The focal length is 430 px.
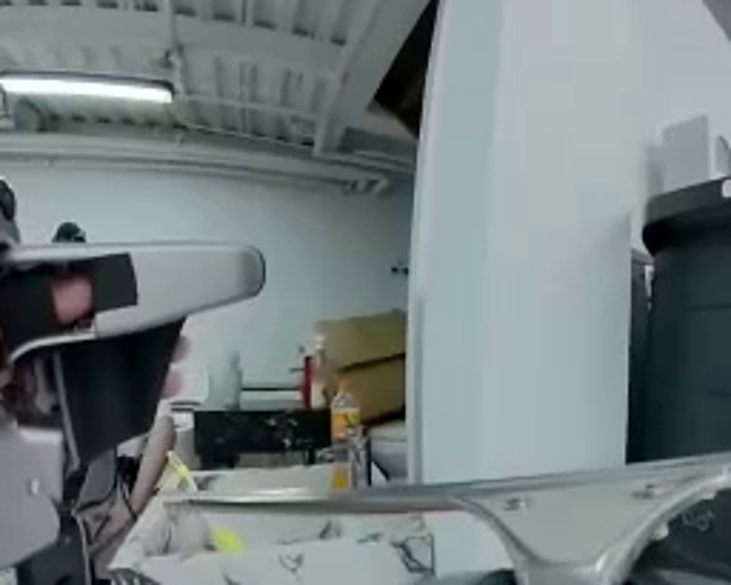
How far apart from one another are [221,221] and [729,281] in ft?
12.28

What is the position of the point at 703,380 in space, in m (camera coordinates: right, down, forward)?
(0.420, 0.107, 0.421)

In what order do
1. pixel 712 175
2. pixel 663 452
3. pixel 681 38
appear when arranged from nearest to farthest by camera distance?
pixel 663 452 < pixel 712 175 < pixel 681 38

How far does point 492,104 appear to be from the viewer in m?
0.48

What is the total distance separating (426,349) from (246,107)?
3.12 meters

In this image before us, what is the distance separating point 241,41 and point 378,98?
0.91m

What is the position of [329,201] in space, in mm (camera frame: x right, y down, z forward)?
(-316, -769, 3910)

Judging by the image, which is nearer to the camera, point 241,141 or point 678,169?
point 678,169

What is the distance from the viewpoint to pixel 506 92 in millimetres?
484

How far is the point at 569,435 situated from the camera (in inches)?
18.25

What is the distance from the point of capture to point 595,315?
0.49 m

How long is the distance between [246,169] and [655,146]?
3.08m

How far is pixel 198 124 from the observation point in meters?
3.73

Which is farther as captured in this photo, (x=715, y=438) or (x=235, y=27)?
(x=235, y=27)

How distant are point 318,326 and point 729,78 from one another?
2.69m

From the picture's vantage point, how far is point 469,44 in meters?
0.58

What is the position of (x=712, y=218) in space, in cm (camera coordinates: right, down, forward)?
(40.9, -11.1, 41.2)

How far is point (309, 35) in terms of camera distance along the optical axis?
2.57 m

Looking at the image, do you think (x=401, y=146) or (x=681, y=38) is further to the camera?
(x=401, y=146)

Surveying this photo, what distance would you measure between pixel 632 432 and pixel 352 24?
98.12 inches

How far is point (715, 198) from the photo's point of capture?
0.39m

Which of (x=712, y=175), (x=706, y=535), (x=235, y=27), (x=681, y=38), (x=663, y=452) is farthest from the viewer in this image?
(x=235, y=27)

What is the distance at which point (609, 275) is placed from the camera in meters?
0.50
